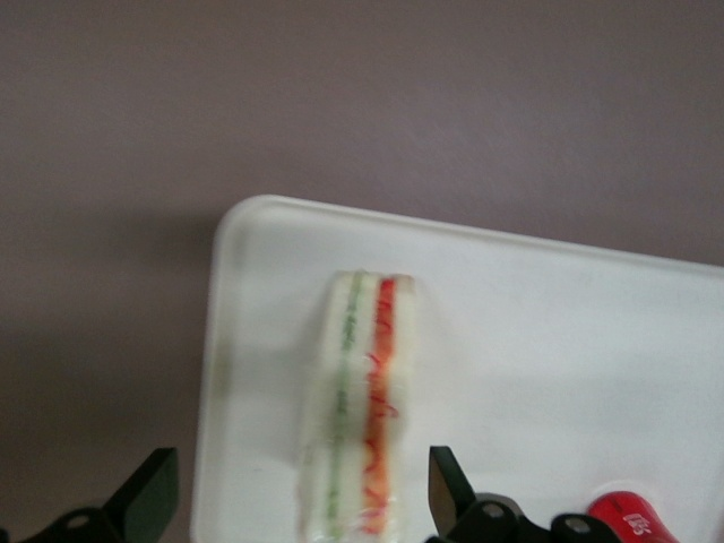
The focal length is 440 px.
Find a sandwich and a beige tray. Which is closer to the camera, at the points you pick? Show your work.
Sandwich: at (362, 397), depth ≈ 22.1 cm
Beige tray: at (533, 338), depth ≈ 29.0 cm
Depths: 22.1 < 29.0
Closer to the camera: sandwich
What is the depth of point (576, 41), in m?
0.261
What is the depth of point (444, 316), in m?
0.286
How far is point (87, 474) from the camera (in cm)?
30.2
